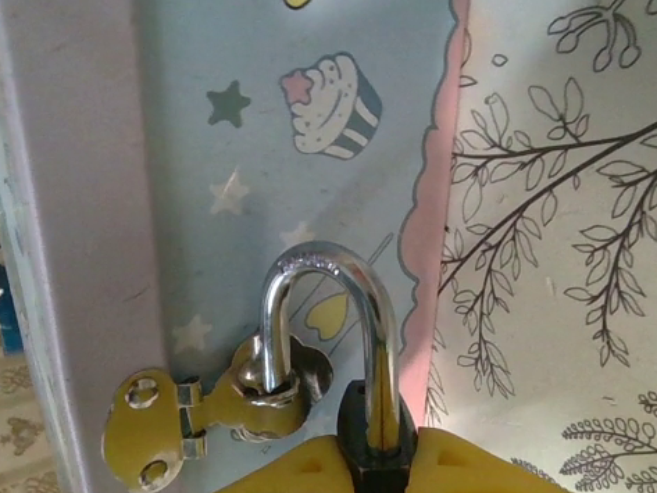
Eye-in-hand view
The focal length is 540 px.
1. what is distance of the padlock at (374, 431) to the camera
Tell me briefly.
Maybe 0.082 m.
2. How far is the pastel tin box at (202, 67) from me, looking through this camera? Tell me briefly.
0.074 m or so.
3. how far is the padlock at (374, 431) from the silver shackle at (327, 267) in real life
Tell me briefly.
Around 0.026 m.
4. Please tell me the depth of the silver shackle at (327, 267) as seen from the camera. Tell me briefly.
Roughly 0.081 m.
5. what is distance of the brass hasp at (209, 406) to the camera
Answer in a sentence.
Its depth is about 0.091 m.
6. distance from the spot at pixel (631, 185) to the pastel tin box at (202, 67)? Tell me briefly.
Around 0.064 m, point to point.
